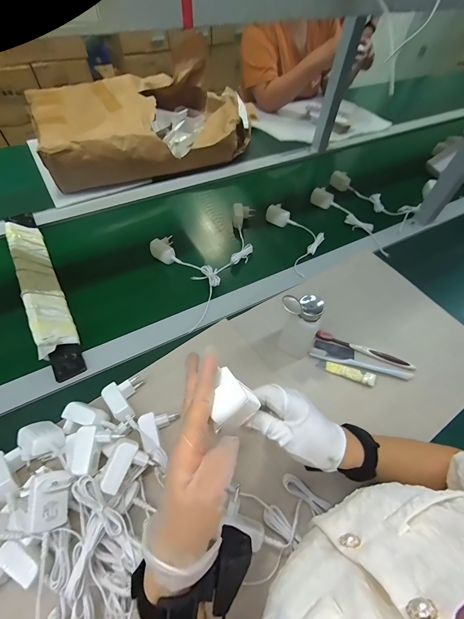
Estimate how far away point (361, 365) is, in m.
0.503
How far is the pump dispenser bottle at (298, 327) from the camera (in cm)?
47.1
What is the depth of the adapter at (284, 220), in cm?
69.1
